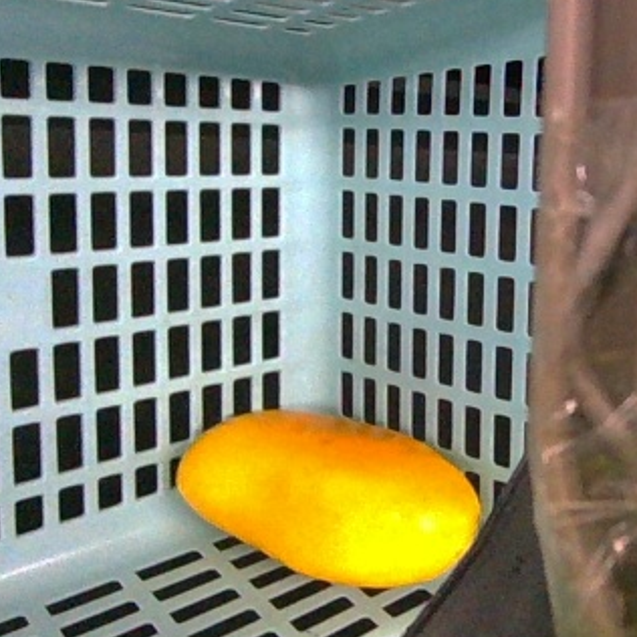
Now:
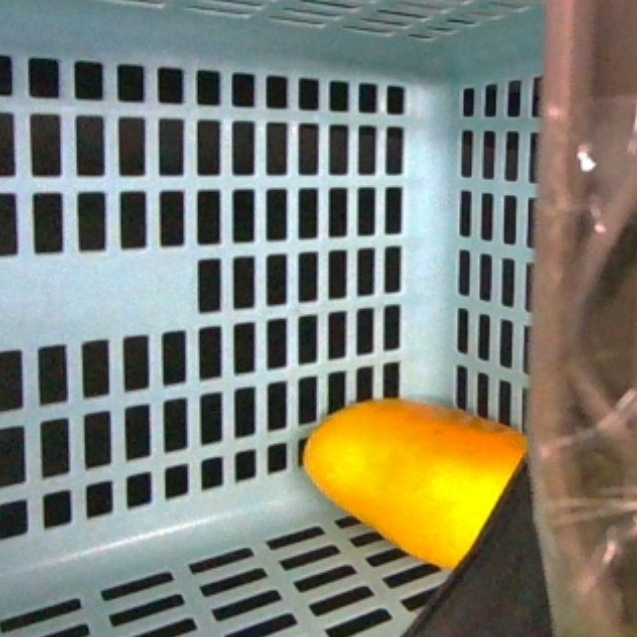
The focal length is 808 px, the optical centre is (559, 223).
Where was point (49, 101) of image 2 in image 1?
out of view
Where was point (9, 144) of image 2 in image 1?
out of view
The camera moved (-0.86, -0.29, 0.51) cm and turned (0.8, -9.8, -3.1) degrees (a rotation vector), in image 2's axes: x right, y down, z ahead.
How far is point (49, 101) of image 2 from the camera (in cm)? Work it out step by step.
Same point in image 1: out of view, so can't triangulate
Depth: about 27.0 cm
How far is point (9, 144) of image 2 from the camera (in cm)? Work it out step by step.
Same point in image 1: out of view, so can't triangulate
Depth: about 26.4 cm
